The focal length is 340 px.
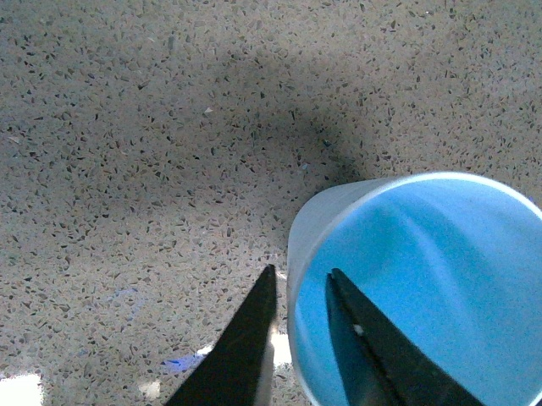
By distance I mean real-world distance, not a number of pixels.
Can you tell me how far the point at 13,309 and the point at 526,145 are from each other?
270 mm

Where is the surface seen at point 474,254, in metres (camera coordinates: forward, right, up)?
(0.119, 0.072, -0.016)

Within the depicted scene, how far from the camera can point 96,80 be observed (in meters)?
0.143

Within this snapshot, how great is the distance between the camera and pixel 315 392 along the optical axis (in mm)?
87

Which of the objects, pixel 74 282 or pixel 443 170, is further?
pixel 443 170

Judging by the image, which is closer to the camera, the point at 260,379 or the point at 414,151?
the point at 260,379

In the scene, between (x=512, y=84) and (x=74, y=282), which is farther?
(x=512, y=84)

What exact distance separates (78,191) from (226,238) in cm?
6.7

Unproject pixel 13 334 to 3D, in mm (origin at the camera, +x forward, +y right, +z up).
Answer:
(143, -110, -54)

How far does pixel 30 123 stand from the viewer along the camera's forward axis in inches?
5.48

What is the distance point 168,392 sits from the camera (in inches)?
6.29

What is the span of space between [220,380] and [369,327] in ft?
0.111

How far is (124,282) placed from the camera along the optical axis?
151 millimetres

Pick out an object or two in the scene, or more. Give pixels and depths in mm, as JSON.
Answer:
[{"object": "cup", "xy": [424, 279], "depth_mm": 142}]

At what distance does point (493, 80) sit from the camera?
182 mm

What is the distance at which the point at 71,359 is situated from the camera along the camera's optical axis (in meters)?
0.149

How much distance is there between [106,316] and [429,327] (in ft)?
0.448

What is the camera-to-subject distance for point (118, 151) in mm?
147
